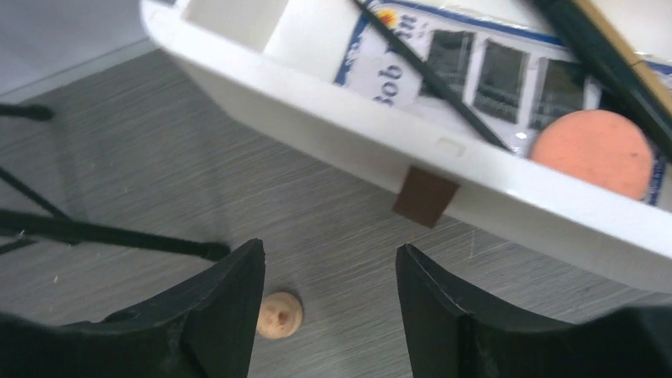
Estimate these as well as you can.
With the pink round compact and the small brown knob compared, the object at the greater distance from the fingertips is the small brown knob.
Vertical direction of the white box @ (247, 54) from the pink round compact in the frame: up
From the camera's view, relative to the pink round compact, the white box @ (247, 54) is on the left.
the depth move for the white box @ (247, 54) to reach the small brown knob, relative to the camera, is farther
